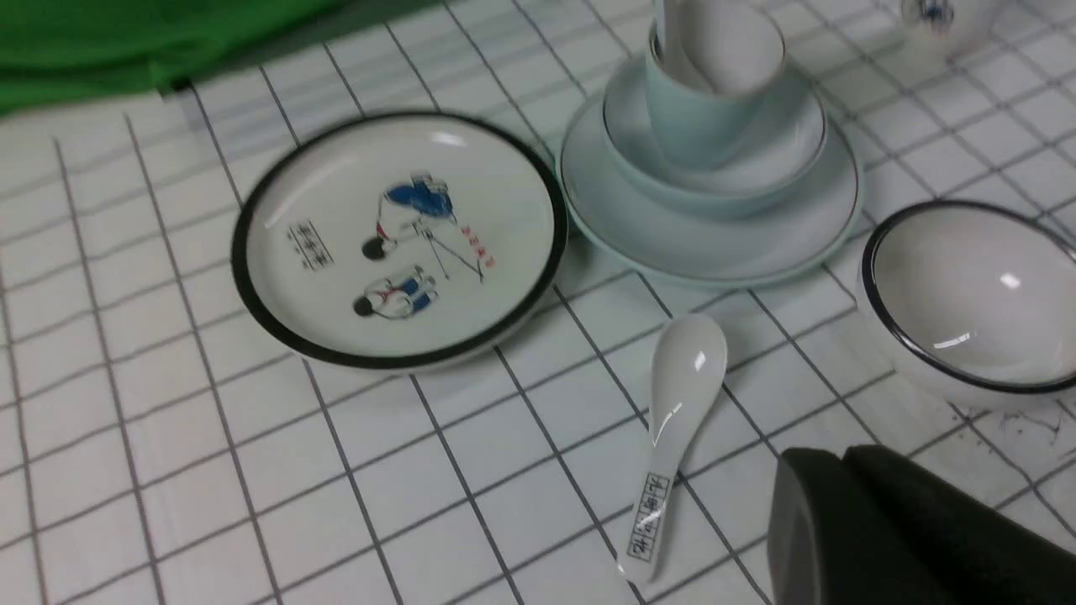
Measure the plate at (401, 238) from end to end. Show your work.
Actual size ≈ 18.9 cm
Endpoints: (233, 242), (566, 242)
Apparent size = 566 − 233 = 333 px
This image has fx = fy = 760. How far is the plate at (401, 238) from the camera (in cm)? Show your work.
Depth = focal length × actual size ÷ apparent size = 760 × 18.9 ÷ 333 = 43.1 cm
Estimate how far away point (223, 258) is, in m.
0.451
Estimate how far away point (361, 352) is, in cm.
40.5
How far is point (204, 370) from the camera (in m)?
0.408
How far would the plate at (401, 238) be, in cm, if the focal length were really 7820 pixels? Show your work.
Depth = focal length × actual size ÷ apparent size = 7820 × 18.9 ÷ 333 = 443.8 cm
